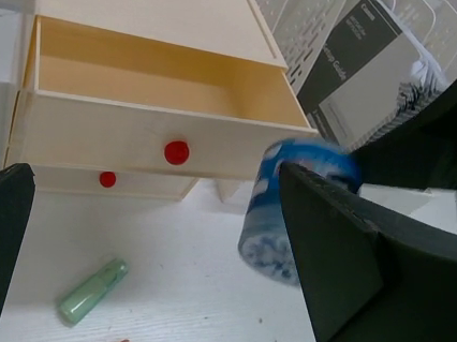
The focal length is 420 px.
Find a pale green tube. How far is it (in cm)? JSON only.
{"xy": [78, 302], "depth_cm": 40.5}
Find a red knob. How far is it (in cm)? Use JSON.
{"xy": [177, 151], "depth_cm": 31.7}
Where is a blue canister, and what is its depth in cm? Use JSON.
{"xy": [265, 243], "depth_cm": 22.9}
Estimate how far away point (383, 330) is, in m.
0.078
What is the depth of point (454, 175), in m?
0.246
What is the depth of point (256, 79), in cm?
41.4
